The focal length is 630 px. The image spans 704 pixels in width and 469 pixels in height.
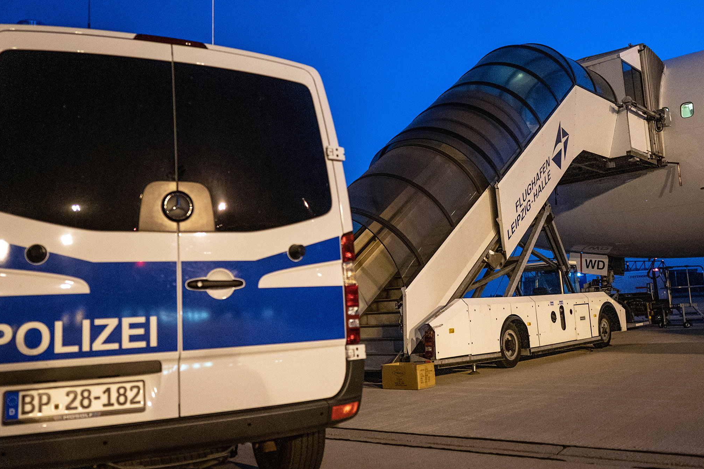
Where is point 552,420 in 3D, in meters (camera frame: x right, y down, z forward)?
(1.60, 1.48, 5.09)

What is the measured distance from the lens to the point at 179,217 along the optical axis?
2792mm

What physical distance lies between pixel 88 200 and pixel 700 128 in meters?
14.3

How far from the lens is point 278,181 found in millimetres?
3044

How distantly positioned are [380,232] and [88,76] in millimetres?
6415

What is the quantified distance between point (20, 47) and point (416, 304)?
654 centimetres

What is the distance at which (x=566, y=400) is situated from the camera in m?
6.03

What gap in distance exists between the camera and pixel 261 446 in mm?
3512

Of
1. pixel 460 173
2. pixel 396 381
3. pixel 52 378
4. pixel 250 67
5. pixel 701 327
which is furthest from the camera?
pixel 701 327

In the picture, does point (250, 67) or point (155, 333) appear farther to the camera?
point (250, 67)

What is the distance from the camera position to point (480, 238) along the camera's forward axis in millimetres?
9537

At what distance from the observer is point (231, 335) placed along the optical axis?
2.83 meters

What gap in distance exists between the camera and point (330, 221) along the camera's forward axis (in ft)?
10.3

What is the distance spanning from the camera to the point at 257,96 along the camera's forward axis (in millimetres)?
3153

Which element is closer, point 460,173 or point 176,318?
point 176,318

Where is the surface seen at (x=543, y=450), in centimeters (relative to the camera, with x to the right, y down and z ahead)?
(125, 140, 416)

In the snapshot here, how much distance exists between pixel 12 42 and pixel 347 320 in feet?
6.39

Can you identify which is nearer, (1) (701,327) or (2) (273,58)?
(2) (273,58)

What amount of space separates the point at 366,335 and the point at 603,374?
125 inches

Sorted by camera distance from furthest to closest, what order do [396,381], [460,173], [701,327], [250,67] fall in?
[701,327]
[460,173]
[396,381]
[250,67]

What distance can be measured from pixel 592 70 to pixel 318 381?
1327cm

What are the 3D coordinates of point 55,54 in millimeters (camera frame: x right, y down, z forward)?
(-1293, -786, 2751)

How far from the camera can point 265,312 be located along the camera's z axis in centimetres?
290
